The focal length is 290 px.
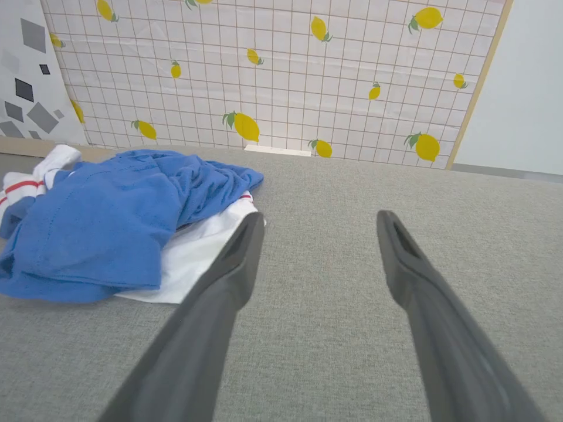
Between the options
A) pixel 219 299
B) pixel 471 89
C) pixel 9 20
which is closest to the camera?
pixel 219 299

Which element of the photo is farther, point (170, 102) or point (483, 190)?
point (170, 102)

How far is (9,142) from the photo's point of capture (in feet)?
3.61

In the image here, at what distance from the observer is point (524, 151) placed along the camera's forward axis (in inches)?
39.58

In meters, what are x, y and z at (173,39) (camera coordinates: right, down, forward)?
(-0.300, -0.482, 0.802)

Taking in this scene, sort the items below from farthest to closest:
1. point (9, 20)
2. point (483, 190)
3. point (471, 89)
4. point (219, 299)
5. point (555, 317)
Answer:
point (9, 20) → point (471, 89) → point (483, 190) → point (555, 317) → point (219, 299)

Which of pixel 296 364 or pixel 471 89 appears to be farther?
pixel 471 89

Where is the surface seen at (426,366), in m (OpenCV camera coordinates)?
(0.033, 0.036, 0.063)

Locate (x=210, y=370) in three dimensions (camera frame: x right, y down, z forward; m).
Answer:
(-0.016, 0.036, 0.067)

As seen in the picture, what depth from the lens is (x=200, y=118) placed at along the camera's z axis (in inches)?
36.73

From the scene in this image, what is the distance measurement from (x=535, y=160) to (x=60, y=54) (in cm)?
170.8

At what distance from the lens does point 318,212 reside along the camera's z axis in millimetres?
302

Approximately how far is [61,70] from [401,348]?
3.840 ft

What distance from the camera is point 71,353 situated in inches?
7.45

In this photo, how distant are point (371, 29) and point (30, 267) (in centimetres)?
83.5

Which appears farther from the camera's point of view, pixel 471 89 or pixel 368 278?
pixel 471 89

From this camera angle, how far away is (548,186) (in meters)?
0.38

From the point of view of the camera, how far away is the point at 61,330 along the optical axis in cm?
20.1

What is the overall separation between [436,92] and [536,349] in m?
0.79

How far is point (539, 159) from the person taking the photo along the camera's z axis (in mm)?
1012

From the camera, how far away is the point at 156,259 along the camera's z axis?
20.5 cm

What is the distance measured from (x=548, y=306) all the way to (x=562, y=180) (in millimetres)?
1266

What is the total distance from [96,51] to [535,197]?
1117 millimetres
